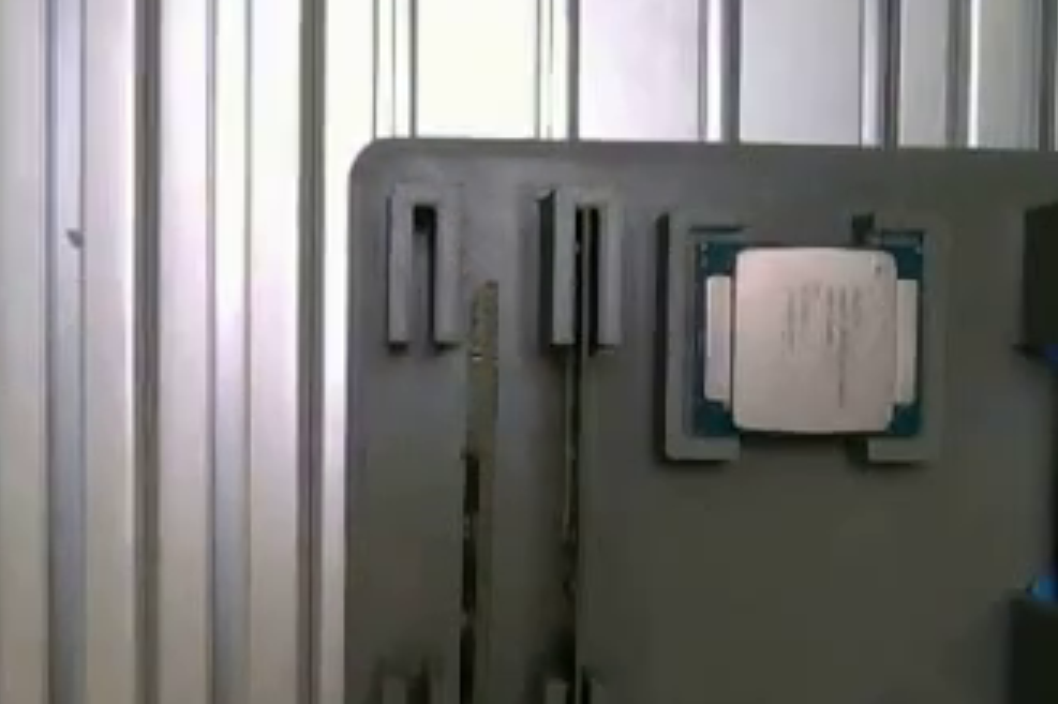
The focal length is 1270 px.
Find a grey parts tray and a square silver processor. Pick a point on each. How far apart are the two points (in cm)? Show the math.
Grey parts tray: at (789, 596), depth ≈ 30.3 cm
Square silver processor: at (815, 306), depth ≈ 28.7 cm
Gap across the image ≈ 6.8 cm
Depth gap = 30.3 - 28.7 = 1.6 cm
Total distance = √(gap across the image² + depth gap²) = √(6.8² + 1.6²) = 7.0 cm
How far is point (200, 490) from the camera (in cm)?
30.9
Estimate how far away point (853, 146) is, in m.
0.301
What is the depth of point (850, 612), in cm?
30.3
